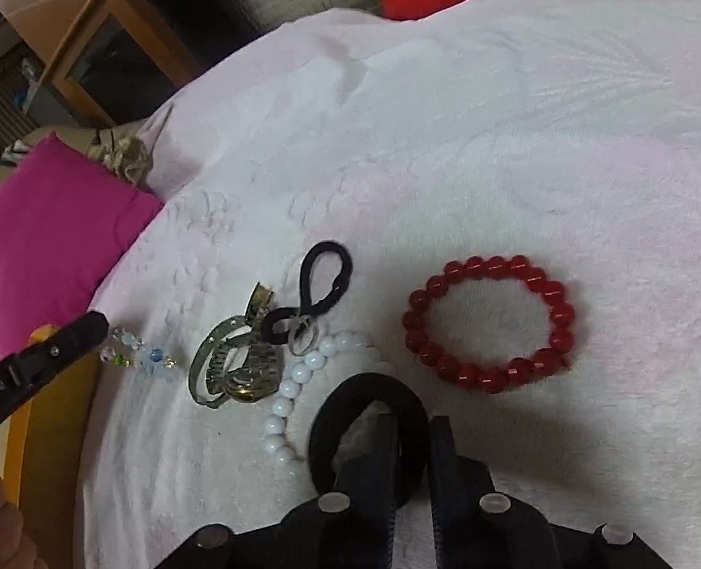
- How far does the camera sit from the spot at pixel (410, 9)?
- ~55.8 cm.
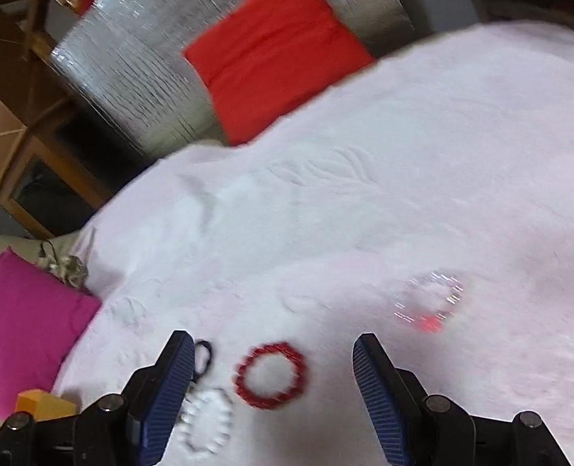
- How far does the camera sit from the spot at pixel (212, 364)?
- ~29.1 cm.
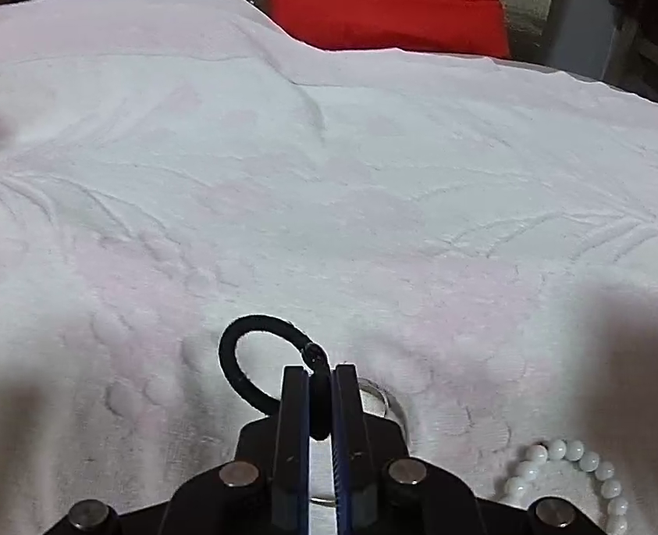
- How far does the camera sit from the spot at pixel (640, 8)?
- ~83.1 cm.
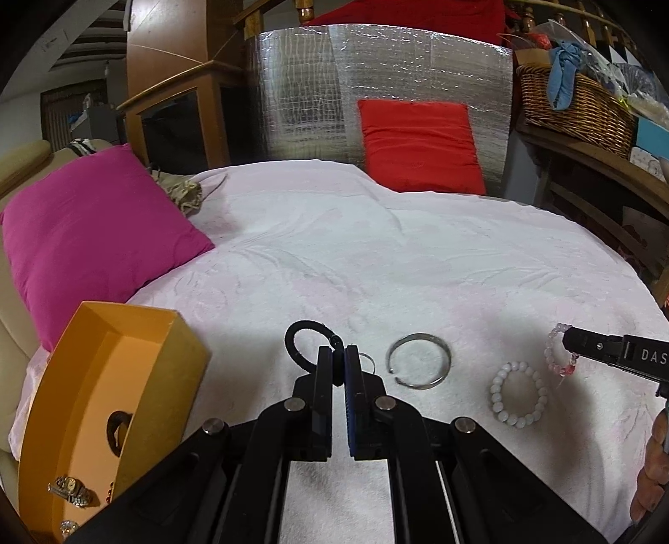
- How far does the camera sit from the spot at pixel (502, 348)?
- ~21.2 cm.
